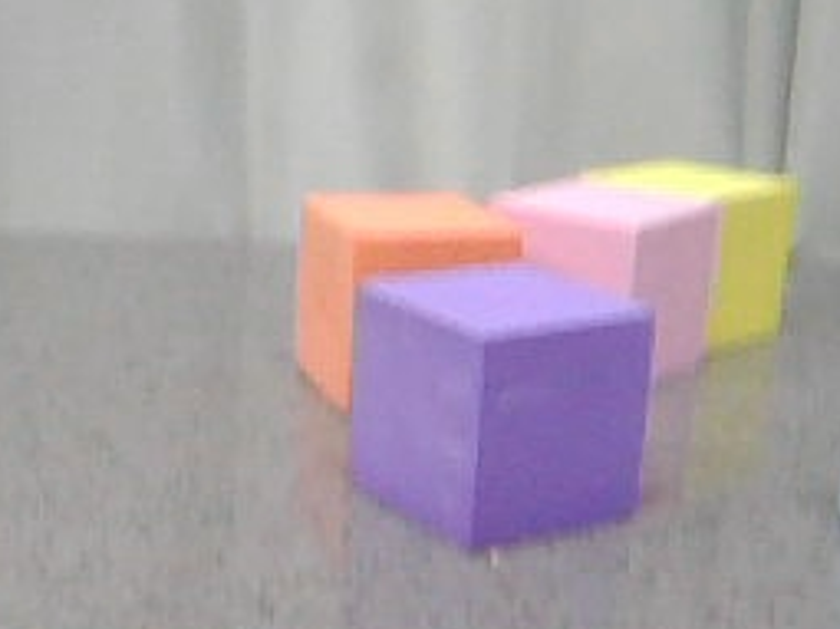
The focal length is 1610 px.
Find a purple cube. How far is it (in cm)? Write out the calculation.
Position in the image: (499, 429)
Edges: (353, 399), (646, 414)
Size in the image = sqrt((646 - 353)**2 + (414 - 399)**2) = 293 px
Real size ~ 8.2 cm
Distance from the camera = focal length * real size / size in the image = 1610 * 8.2 / 293 = 45.1 cm
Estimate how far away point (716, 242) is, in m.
0.597
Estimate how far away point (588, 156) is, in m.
0.780
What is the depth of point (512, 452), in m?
0.426
